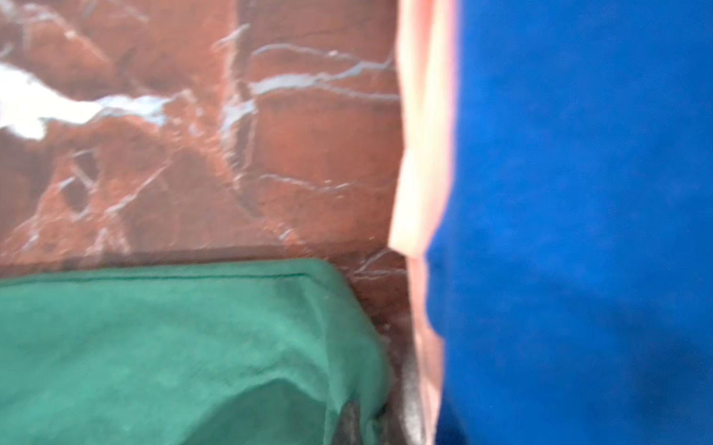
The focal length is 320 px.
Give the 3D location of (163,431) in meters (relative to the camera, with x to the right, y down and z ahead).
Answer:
(-0.074, 0.075, 0.120)

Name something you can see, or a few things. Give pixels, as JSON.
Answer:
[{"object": "blue t-shirt", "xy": [632, 196]}]

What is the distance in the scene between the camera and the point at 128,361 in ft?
0.393

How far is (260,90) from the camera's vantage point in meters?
0.111

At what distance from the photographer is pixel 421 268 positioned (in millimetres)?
105

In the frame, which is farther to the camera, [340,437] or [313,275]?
[313,275]

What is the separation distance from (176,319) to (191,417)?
0.119 ft

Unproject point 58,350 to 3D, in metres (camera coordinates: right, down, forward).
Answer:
(-0.113, 0.046, 0.122)

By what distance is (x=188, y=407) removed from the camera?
12.0 centimetres

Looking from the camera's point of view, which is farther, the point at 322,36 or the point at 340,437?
the point at 322,36

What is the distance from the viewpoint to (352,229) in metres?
0.114

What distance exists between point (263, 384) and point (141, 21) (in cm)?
12.7

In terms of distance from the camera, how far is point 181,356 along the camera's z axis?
118 mm

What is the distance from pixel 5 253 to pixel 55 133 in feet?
0.163

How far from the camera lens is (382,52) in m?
0.106

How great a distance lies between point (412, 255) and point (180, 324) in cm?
8.8

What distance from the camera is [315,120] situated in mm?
111

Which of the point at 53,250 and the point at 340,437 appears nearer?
the point at 340,437
